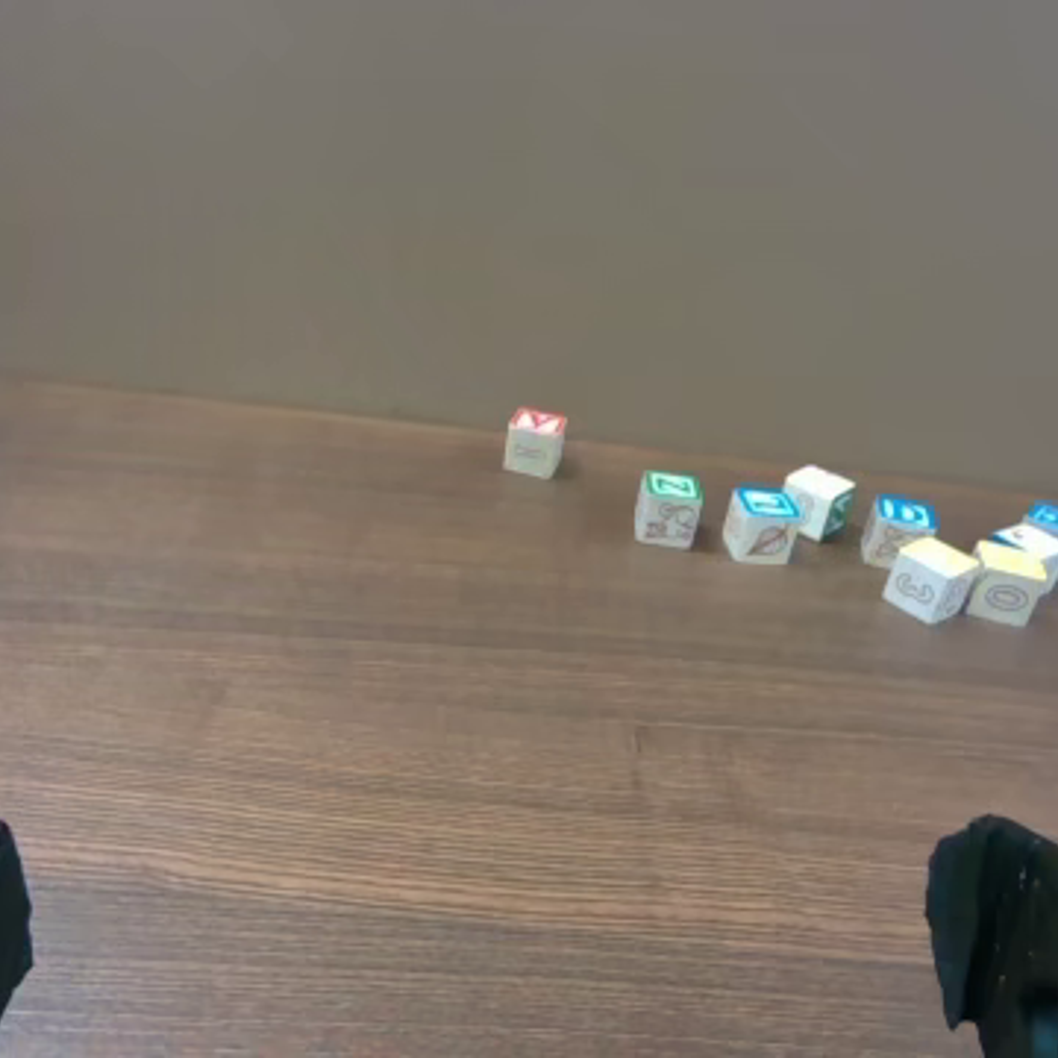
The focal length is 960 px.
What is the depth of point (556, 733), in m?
0.375
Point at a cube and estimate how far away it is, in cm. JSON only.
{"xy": [936, 571], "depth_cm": 47.4}
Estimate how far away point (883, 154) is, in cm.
54.6
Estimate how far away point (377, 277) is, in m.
0.586
